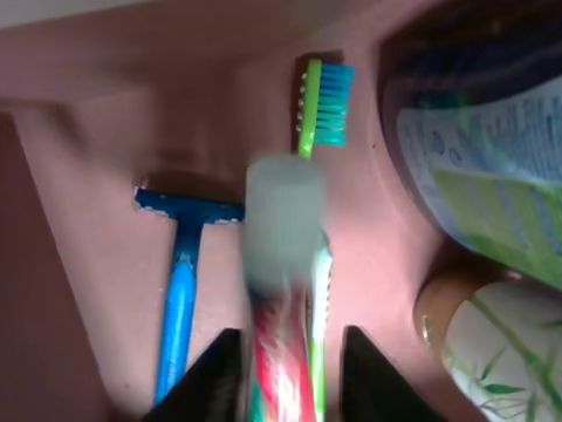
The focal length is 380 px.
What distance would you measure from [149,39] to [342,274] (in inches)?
4.59

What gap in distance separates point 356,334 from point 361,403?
0.015 meters

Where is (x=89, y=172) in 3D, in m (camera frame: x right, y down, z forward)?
(-0.070, -0.014, 0.139)

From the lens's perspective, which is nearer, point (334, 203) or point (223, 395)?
point (223, 395)

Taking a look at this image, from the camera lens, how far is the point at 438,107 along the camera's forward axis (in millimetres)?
108

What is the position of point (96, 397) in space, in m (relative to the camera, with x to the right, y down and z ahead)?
(-0.072, 0.073, 0.148)

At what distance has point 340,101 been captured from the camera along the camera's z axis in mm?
141

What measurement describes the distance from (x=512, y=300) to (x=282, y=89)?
11.0cm

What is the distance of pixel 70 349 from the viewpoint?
13.8cm

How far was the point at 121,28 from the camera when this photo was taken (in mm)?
131

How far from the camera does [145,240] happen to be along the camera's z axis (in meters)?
0.147

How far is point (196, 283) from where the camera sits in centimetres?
14.9

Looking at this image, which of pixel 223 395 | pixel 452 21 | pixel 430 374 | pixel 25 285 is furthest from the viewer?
pixel 430 374

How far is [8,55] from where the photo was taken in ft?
0.422

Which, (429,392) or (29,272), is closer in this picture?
(29,272)

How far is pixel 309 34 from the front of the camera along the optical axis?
14.0 centimetres

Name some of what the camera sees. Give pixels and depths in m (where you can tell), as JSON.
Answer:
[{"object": "bamboo-print bottle", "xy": [539, 351], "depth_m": 0.108}, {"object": "green toothbrush", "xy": [322, 106], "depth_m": 0.140}, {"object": "blue razor", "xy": [183, 292], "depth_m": 0.146}, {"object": "labelled bottle", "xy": [525, 186], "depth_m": 0.087}, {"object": "white cap", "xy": [282, 235]}]

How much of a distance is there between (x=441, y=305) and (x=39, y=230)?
156mm
